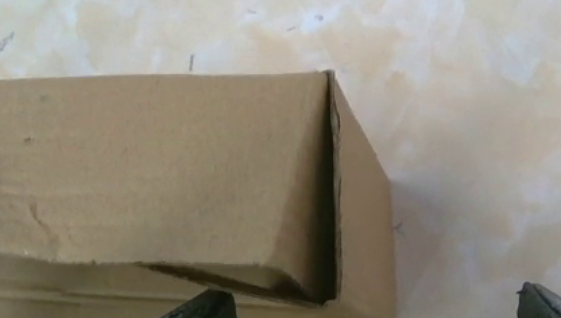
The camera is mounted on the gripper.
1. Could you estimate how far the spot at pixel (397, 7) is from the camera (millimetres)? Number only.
233
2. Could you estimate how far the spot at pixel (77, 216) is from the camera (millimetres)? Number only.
128
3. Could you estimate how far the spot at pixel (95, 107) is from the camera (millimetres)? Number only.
146
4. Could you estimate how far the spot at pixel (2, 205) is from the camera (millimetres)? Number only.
135
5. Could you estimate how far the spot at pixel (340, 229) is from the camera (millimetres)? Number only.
132
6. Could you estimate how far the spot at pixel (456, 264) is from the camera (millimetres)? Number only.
196
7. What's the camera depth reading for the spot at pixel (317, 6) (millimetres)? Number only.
245
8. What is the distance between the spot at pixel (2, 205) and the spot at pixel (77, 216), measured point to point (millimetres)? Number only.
19
